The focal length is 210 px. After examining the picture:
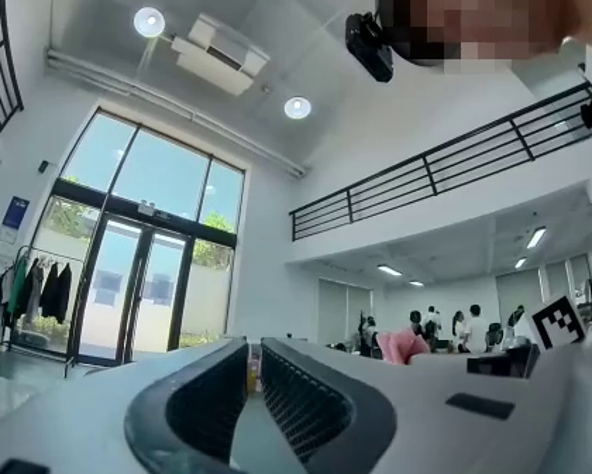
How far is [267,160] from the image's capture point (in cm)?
548.5

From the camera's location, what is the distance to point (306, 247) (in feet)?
15.643

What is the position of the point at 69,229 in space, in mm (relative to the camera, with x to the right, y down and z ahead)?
(-3441, -123, 2141)

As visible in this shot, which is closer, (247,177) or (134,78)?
(134,78)

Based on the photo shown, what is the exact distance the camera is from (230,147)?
4611mm

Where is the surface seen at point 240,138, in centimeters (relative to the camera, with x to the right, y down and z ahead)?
(-122.7, -228.4, 451.0)

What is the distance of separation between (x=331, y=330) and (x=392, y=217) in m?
3.767

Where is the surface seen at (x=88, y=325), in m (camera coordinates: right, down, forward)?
(-3.037, 1.369, 2.098)

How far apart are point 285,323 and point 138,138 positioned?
5.090 m

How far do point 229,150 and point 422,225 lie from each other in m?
4.177

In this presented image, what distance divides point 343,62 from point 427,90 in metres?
1.919

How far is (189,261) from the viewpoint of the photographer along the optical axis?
362.1 centimetres

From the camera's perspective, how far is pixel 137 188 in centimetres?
314.7

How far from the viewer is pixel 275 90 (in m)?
4.618

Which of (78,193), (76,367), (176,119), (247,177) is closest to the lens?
(76,367)

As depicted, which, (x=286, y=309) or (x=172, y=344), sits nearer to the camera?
(x=172, y=344)

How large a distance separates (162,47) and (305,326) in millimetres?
7019

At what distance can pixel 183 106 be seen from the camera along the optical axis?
3.429m

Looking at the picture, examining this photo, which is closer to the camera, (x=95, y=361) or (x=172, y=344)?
(x=95, y=361)

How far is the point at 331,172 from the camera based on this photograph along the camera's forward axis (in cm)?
502.8

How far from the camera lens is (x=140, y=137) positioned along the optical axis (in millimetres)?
3338

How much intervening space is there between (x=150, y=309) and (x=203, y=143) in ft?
11.781

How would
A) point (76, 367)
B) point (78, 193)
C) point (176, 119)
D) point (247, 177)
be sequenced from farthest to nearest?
point (247, 177)
point (176, 119)
point (78, 193)
point (76, 367)
